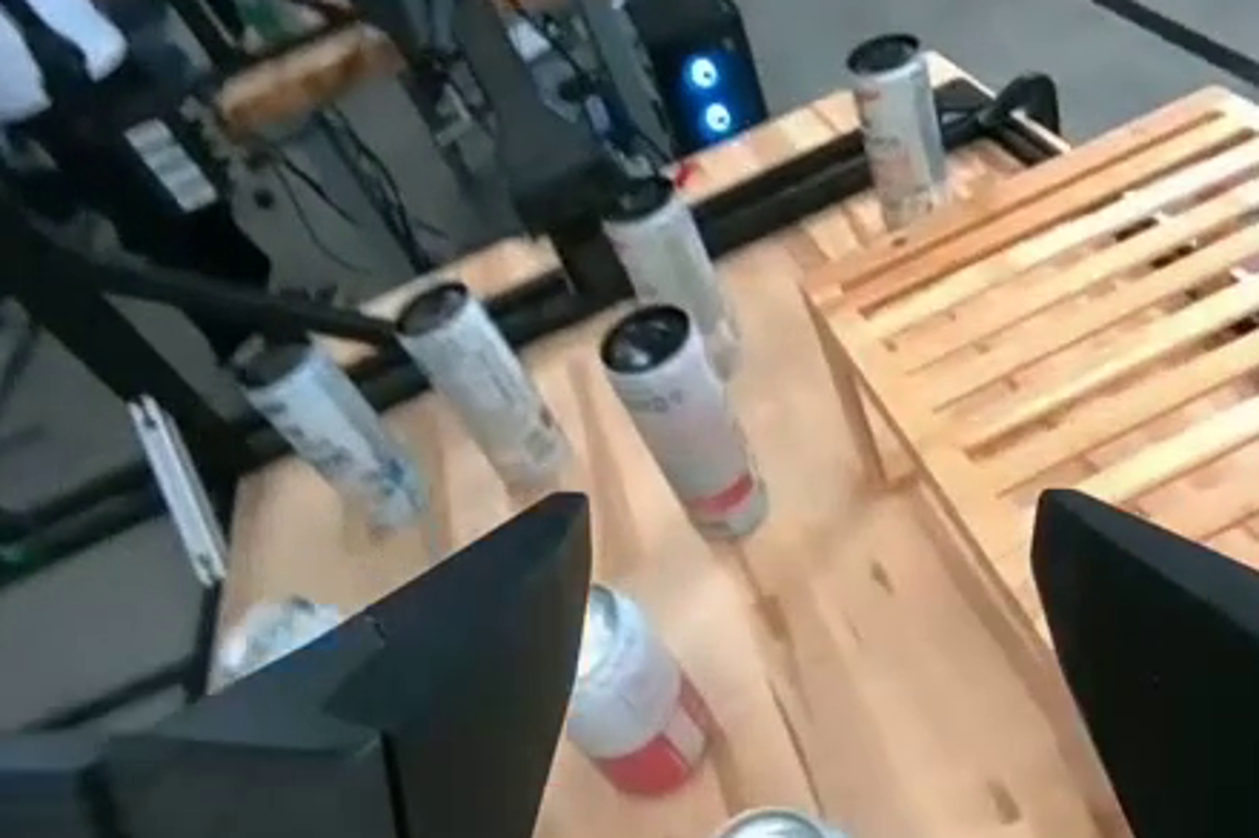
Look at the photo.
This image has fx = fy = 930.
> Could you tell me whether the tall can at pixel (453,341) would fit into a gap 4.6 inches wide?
Yes.
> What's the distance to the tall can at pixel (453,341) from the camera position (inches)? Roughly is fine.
It's 22 inches away.
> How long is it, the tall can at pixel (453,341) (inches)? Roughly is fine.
5 inches end to end.
